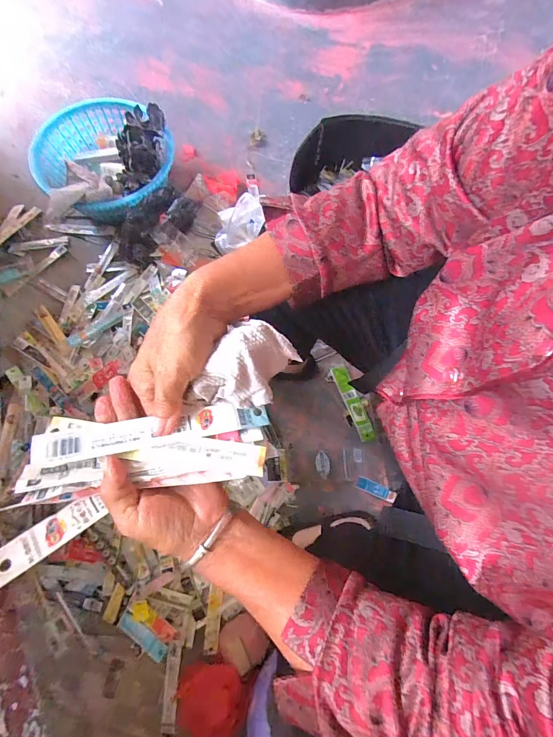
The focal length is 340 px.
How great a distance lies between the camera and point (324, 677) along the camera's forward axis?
21.7cm

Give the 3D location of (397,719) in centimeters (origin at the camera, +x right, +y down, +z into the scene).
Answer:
(7.2, 21.0, 20.1)

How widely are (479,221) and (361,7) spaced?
1.395m

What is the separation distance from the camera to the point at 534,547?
180 millimetres

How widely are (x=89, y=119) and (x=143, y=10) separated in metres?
0.484

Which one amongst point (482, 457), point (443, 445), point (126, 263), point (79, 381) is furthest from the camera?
point (126, 263)

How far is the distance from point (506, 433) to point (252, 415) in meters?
0.181

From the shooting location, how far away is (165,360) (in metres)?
0.241

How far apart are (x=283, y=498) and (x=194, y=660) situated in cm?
31.5

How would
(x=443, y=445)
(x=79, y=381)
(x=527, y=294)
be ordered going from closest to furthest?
1. (x=527, y=294)
2. (x=443, y=445)
3. (x=79, y=381)

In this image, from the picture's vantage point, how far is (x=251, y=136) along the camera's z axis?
2.979ft

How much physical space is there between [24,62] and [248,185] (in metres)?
0.742

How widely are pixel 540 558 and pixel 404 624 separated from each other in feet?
0.351

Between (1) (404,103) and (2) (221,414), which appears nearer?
(2) (221,414)

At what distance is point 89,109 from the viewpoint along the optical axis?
2.725ft

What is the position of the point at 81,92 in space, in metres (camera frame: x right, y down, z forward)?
(-0.564, -0.797, 0.969)

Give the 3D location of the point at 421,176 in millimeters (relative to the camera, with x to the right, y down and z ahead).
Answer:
(106, -140, 245)

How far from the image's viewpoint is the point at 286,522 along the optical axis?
0.683 meters

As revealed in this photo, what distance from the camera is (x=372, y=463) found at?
70.7 cm

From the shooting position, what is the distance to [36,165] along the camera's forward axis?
783 millimetres

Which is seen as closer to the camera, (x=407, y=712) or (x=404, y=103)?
(x=407, y=712)

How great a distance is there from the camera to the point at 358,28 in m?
1.066

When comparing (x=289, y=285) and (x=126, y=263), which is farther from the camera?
(x=126, y=263)
